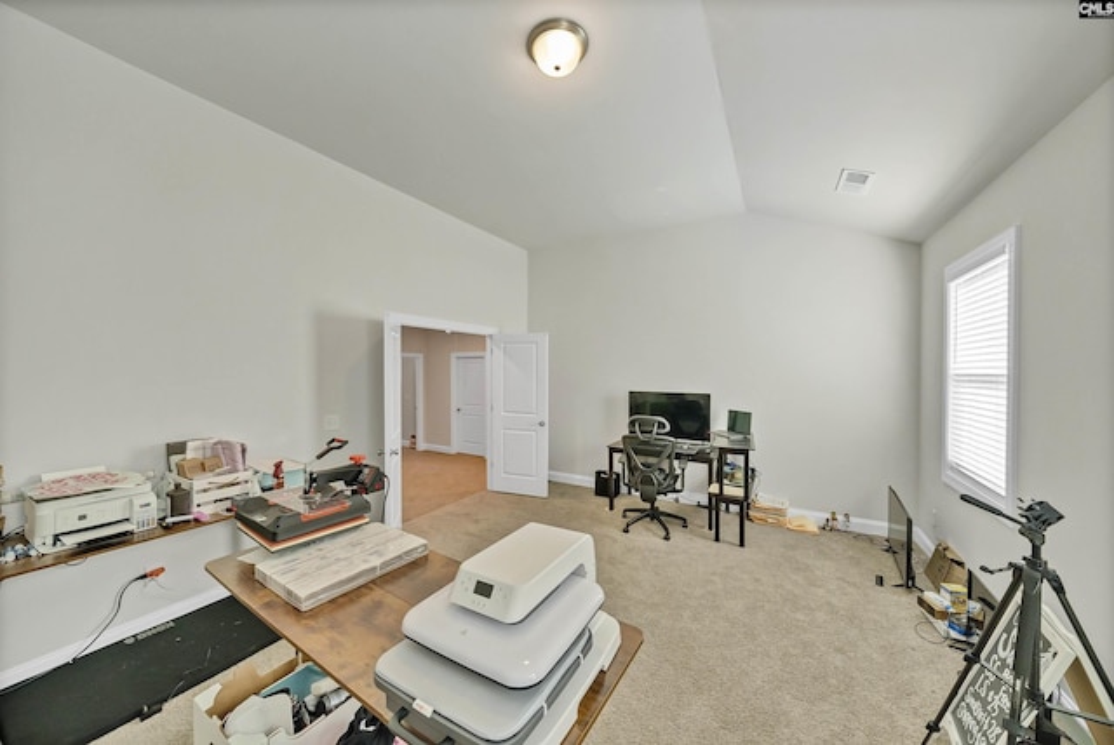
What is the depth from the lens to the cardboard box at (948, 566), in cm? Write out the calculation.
Opposite edges: (937, 543), (937, 591)
Real span across the view ≈ 32.1 cm
Span in the image = 591 − 543 = 48 px
Focal length ≈ 400 px
Distance = focal length × real span / span in the image = 400 × 32.1 / 48 = 267.5 cm
